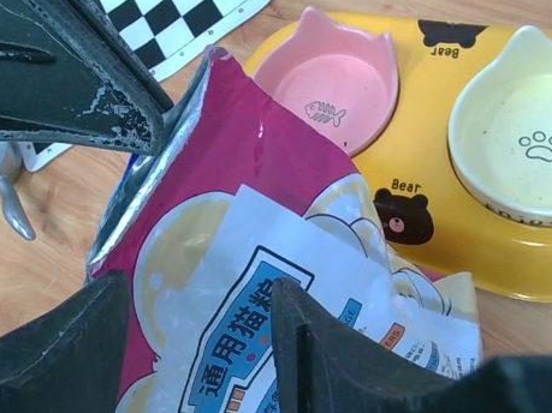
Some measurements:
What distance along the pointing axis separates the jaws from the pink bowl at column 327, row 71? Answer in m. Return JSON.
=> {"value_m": 0.311}
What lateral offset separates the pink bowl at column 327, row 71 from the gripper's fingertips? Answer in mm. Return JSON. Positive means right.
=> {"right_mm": 101}
